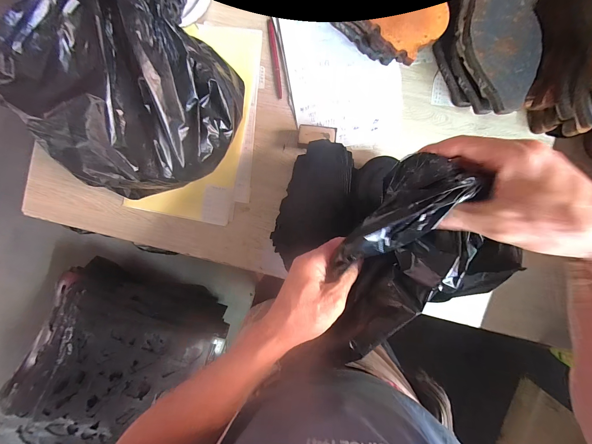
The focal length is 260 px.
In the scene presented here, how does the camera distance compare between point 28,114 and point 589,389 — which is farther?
point 28,114

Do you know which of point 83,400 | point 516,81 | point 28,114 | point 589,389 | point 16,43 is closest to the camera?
point 589,389

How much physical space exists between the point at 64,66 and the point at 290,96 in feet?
1.056

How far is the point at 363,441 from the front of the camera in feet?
0.757

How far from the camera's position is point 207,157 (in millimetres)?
371

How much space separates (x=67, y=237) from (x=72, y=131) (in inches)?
45.43

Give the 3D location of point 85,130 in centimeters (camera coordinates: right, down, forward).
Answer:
(-28.8, -12.5, 35.3)

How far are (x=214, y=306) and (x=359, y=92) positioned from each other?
1043 millimetres

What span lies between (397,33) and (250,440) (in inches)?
21.90

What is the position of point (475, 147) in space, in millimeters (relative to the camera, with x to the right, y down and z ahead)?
(145, -60, 209)

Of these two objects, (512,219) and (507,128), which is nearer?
(512,219)

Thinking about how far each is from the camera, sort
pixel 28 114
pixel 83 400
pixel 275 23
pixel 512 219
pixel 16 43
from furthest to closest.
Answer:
pixel 83 400 → pixel 275 23 → pixel 28 114 → pixel 16 43 → pixel 512 219

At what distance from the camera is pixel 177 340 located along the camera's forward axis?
0.972m

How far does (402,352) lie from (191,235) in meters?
1.083

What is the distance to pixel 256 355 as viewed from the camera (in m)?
0.245

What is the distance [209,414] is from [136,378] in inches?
35.90

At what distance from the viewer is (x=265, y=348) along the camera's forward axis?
0.807 feet

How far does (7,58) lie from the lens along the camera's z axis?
12.01 inches

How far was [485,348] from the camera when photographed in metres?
0.951

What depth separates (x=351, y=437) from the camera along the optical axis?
0.771 ft

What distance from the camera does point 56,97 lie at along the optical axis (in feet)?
1.103

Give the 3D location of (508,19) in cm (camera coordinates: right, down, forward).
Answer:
(30.9, -29.6, 37.7)

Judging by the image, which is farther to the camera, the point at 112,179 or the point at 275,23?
the point at 275,23
